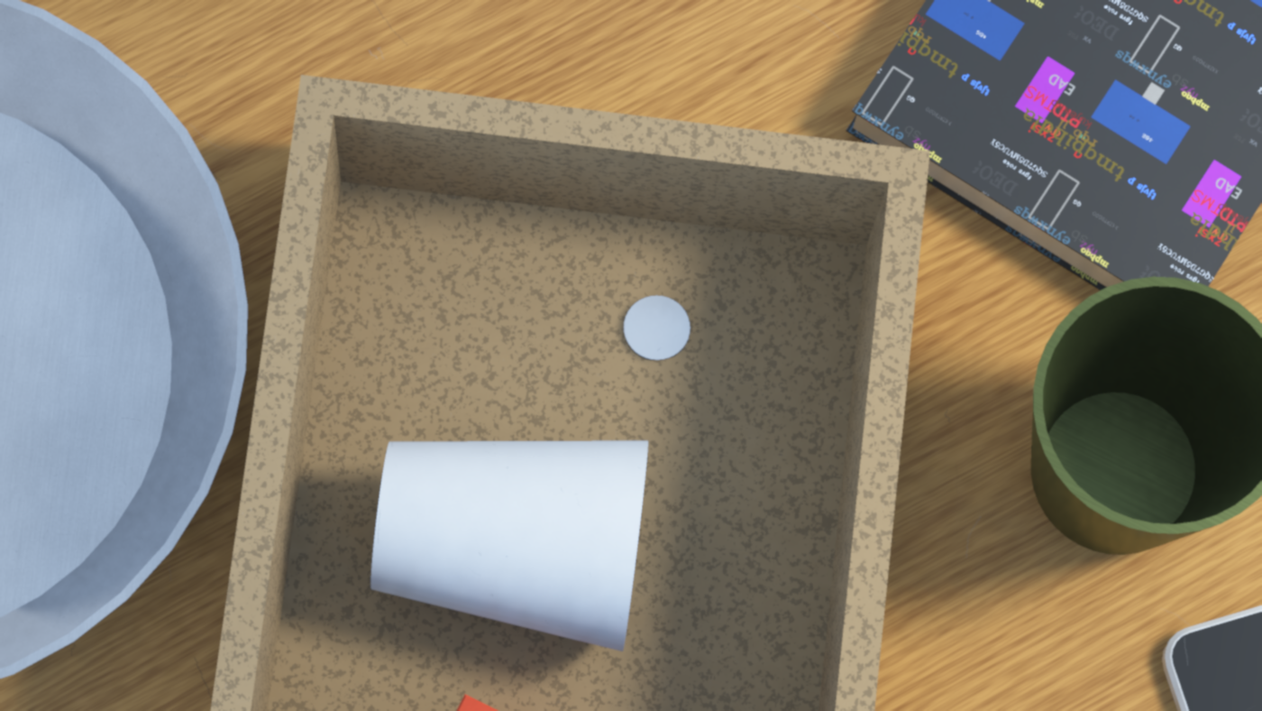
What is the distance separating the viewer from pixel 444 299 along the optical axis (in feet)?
4.248

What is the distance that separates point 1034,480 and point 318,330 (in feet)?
0.782

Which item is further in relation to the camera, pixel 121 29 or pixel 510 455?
pixel 121 29

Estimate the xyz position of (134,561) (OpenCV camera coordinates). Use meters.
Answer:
(-0.156, 0.065, 1.235)

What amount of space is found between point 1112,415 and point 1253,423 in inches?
2.75

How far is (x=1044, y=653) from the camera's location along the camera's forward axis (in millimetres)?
1277

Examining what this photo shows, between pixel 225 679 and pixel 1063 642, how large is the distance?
278mm

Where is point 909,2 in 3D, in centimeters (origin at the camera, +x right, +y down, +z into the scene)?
(9.4, -12.0, 133.0)

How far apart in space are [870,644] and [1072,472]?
12.5 cm

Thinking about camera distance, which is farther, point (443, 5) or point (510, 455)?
point (443, 5)

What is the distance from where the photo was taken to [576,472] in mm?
1220

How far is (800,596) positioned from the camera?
127.5 centimetres

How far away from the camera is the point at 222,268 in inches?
49.48

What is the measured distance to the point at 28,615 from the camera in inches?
49.27

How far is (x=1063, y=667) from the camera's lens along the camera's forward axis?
1276 mm

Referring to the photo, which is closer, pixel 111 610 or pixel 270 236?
pixel 111 610

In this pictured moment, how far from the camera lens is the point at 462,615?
1269 millimetres
